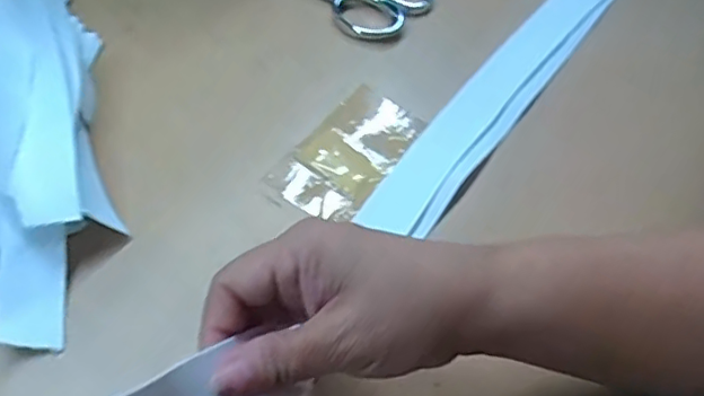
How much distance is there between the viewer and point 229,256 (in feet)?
1.170

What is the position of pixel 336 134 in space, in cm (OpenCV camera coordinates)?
(-0.9, -3.9, 40.6)

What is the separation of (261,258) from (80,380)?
0.135m

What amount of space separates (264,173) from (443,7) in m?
0.201

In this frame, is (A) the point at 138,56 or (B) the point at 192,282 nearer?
(B) the point at 192,282

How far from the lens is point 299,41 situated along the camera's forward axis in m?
0.452

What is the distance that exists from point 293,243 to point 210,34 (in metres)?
0.261

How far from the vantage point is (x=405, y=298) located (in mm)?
231

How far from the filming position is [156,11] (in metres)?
0.461

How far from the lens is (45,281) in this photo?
1.072ft

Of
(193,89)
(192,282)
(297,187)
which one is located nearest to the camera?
(192,282)

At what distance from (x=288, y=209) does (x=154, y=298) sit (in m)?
0.088

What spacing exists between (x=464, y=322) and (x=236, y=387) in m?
0.085

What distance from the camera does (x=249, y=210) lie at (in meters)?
0.371

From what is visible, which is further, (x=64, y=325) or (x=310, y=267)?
(x=64, y=325)

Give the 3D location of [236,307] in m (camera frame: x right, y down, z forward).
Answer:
(-0.043, 0.040, 0.243)

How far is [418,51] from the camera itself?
0.466 meters

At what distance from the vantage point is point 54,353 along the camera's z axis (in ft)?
1.032

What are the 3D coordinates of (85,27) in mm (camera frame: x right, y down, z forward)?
(-175, -112, 436)

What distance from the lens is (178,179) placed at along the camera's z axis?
14.87 inches

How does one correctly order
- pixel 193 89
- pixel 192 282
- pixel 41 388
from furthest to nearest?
pixel 193 89
pixel 192 282
pixel 41 388

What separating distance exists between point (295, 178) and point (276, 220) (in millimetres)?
30

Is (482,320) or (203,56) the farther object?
(203,56)
